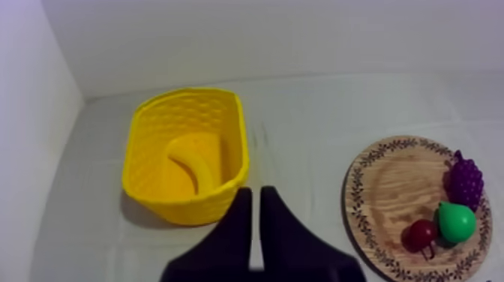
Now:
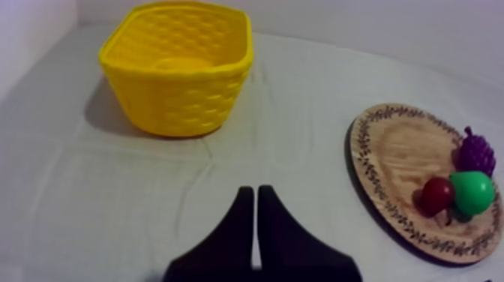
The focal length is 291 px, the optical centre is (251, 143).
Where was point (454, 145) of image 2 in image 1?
[447, 167]
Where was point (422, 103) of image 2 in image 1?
[416, 123]
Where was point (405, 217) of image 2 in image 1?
[392, 259]
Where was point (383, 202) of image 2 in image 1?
[373, 250]
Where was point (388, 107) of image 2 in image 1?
[380, 145]
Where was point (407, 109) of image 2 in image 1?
[400, 141]
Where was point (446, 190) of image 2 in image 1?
[428, 232]
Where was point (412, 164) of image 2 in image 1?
[403, 201]
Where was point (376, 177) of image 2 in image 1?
[367, 227]
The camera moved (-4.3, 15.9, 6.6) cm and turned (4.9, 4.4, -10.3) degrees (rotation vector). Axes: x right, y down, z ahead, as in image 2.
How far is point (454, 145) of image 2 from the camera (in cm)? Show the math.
In image 1: (447, 167)
Lens distortion: too large to triangulate
Depth ~ 46.2 cm
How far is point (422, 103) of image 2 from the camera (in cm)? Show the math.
In image 1: (416, 123)
Lens distortion: too large to triangulate
Depth ~ 55.4 cm
